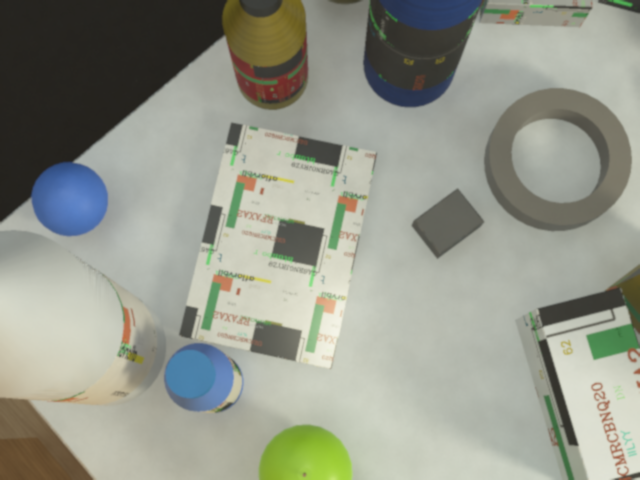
Q: Along the viewing direction, how far away is point <321, 54>, in centimetres?
A: Roughly 75.5cm from the viewpoint.
Q: What's the z-distance of point <325, 178> from the camera, in centimetres?
A: Close to 72.1cm.
Q: Quick check: how far is the bottle located at <203, 379> from the book located at <279, 245>, in centimetres?
A: approx 16.5cm
Q: Out of the bottle located at <203, 379> and the book located at <279, 245>, which one is the farther away?
A: Farther: the book
Q: How far from the camera would you say the ball located at <69, 199> is, in centimetres?
A: Depth: 67.5cm.
